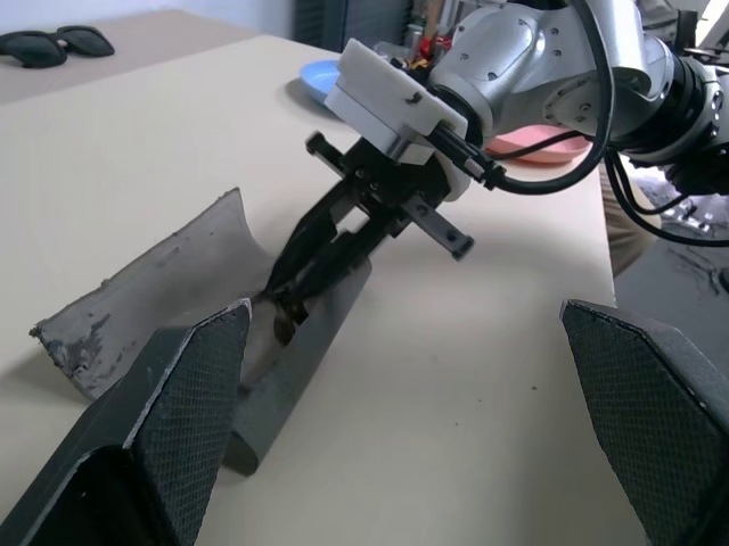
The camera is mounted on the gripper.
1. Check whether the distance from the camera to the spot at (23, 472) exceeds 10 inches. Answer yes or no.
no
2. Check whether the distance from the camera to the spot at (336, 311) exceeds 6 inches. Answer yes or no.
yes
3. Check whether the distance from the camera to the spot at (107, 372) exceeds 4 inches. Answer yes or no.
yes
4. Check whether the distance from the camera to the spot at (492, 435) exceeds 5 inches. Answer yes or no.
yes
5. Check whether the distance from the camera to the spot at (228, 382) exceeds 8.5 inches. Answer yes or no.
no
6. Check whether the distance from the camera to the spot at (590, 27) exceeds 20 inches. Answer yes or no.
no
